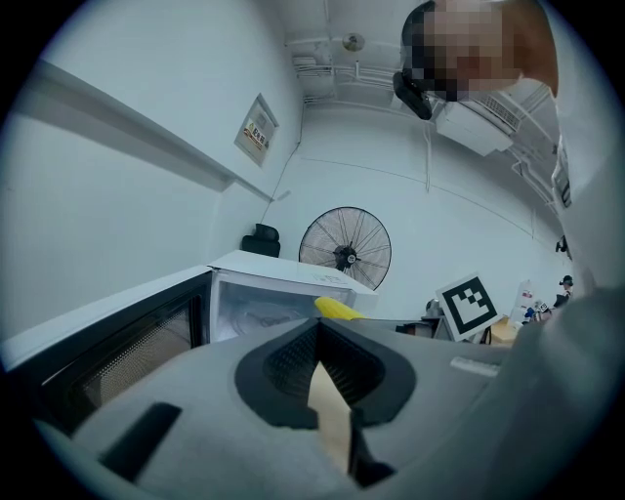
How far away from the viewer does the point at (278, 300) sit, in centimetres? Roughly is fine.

About 59 cm

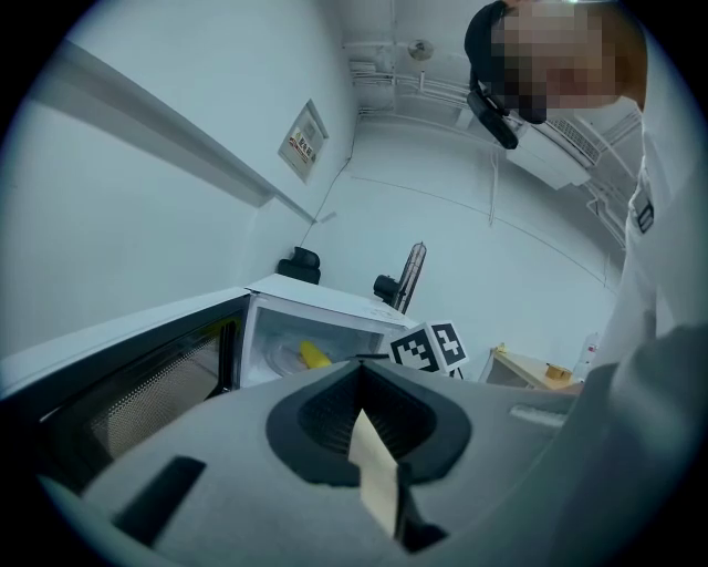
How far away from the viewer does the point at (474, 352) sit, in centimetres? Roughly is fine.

About 148 cm

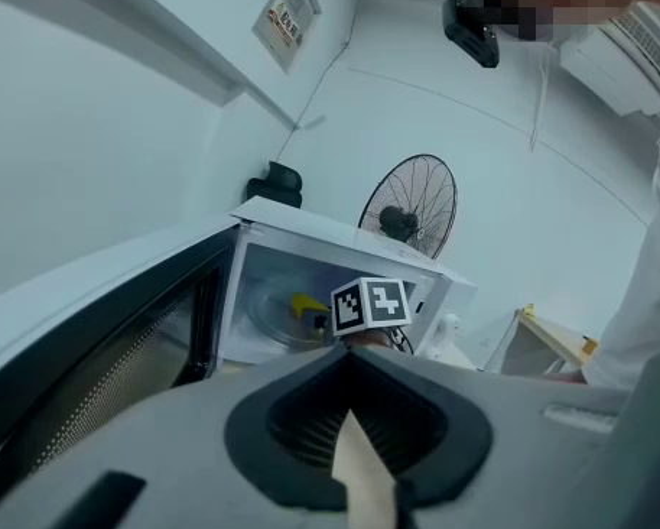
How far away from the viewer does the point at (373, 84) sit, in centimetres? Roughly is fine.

About 135 cm

